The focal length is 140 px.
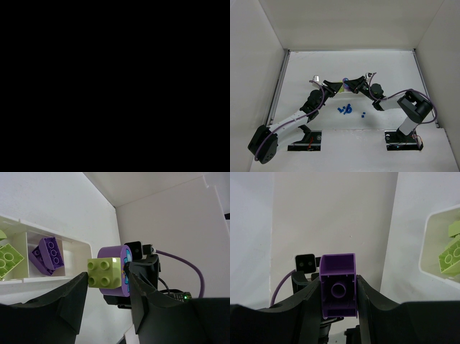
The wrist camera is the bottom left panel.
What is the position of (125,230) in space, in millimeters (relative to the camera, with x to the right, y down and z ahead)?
(61, -187, 878)

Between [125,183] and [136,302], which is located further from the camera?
[125,183]

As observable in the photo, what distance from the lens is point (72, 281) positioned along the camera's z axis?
0.11m

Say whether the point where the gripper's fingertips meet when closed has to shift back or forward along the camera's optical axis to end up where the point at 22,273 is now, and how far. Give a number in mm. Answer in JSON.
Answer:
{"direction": "forward", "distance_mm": 83}

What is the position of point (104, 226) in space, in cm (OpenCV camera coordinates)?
(-5.2, -15.7, 66.1)

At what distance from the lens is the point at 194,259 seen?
70.7 centimetres

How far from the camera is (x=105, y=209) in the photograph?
0.72 meters

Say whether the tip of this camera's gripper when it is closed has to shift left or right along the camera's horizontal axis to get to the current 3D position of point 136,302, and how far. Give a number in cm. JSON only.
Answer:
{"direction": "right", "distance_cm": 2.0}

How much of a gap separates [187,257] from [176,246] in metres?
0.08

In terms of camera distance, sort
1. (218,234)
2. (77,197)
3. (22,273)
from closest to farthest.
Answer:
(22,273)
(77,197)
(218,234)

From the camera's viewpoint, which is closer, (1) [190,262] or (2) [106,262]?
(2) [106,262]

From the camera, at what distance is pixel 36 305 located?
6.1 centimetres

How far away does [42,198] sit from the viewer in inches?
13.51

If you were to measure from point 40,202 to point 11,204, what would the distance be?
0.247 feet

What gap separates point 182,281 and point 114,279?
26.75 inches

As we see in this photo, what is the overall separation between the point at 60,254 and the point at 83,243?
92 mm

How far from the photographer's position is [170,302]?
0.07 meters

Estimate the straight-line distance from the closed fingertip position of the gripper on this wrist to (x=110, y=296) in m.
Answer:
0.08

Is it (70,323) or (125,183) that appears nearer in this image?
(70,323)

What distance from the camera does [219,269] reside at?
0.67 m

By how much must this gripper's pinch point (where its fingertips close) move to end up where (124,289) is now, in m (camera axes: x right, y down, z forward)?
(0.016, 0.018, 0.014)

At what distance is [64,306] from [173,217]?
0.82 meters

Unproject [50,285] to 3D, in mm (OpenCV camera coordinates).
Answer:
(-148, 57, 316)

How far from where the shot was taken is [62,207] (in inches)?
16.01

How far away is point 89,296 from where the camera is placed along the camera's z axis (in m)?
0.44

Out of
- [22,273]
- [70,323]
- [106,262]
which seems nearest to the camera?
[70,323]

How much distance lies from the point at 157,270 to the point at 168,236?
58.6 centimetres
